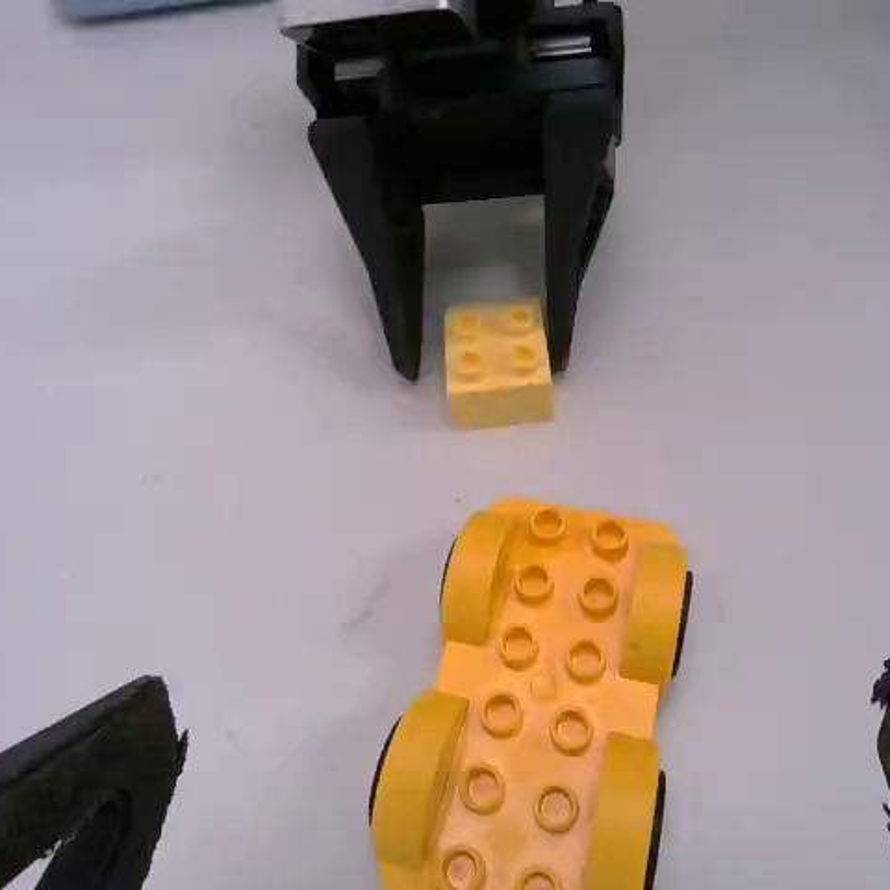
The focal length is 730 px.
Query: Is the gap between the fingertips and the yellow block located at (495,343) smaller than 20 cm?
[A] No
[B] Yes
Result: [B]
